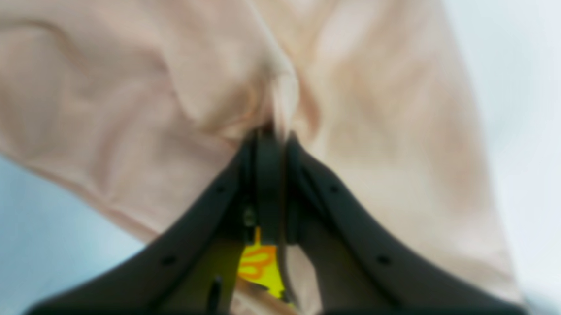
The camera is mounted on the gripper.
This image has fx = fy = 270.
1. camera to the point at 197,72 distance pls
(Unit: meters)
Around 0.136 m.
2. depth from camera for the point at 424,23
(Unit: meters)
Somewhere near 0.151 m.
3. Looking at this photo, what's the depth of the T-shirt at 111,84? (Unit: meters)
The depth is 0.144 m.
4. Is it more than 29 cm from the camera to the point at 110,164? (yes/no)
no
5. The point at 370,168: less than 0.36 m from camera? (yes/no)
yes
